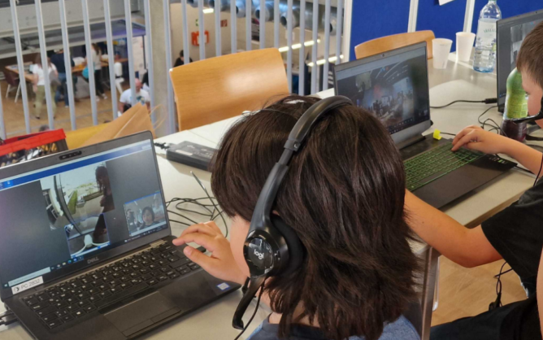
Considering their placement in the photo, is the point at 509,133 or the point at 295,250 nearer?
the point at 295,250

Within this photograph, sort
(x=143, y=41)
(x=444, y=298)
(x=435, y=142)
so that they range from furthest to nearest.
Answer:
(x=143, y=41) > (x=444, y=298) > (x=435, y=142)

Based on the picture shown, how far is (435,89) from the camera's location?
266 cm

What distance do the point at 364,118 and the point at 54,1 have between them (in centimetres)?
567

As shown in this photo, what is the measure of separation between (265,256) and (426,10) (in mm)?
4134

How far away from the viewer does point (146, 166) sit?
135cm

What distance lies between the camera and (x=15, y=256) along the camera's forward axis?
3.85 ft

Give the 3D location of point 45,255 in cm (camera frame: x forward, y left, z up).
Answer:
(121, 44, -17)

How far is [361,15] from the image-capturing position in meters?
4.26

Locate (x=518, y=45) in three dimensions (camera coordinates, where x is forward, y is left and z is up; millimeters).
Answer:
(2337, -881, 449)

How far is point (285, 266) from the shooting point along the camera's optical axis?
0.83 m

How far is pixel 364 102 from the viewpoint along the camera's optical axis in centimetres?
182

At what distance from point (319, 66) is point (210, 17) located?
1542 millimetres

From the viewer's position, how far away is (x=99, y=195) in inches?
50.3

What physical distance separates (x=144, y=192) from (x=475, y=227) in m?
0.77

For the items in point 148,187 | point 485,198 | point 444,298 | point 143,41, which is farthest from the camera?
point 143,41

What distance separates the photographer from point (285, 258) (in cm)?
82

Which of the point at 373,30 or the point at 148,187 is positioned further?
the point at 373,30

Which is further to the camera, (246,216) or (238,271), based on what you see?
(238,271)

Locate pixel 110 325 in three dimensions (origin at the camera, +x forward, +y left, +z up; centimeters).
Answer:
(115, 29, -28)

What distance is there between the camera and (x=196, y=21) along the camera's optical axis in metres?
6.89

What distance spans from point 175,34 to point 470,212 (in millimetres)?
5546

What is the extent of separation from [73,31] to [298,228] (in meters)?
6.35
